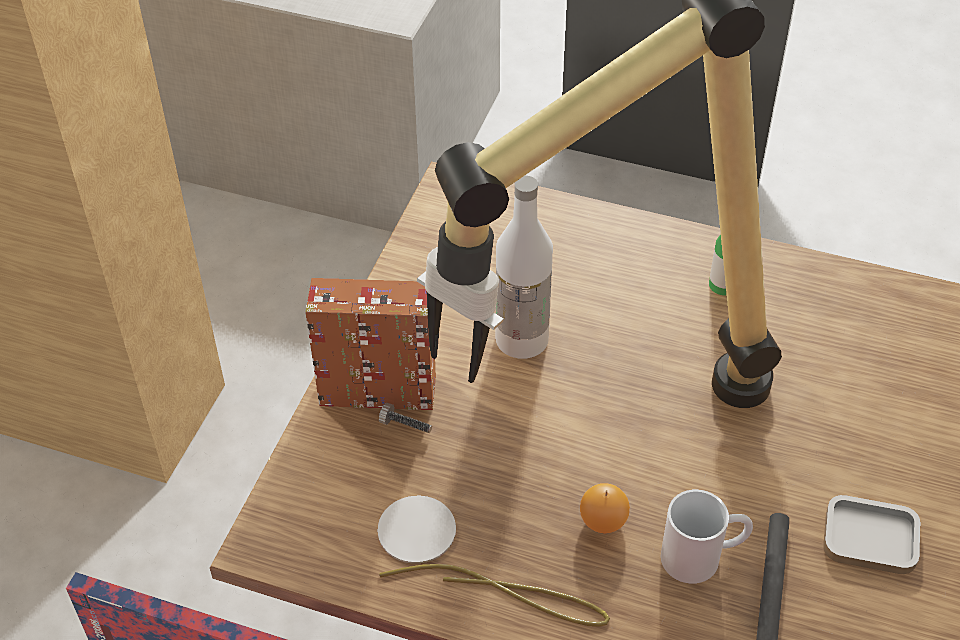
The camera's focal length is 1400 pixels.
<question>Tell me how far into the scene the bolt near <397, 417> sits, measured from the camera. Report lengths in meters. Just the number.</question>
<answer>1.89</answer>
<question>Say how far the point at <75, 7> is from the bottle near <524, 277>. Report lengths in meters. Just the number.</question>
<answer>0.80</answer>
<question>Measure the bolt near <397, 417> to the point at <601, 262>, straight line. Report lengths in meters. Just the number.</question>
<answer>0.42</answer>
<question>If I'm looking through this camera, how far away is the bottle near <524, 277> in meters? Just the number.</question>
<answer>1.86</answer>
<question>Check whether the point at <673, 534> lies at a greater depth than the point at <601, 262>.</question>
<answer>no</answer>
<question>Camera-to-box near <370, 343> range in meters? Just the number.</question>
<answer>1.82</answer>
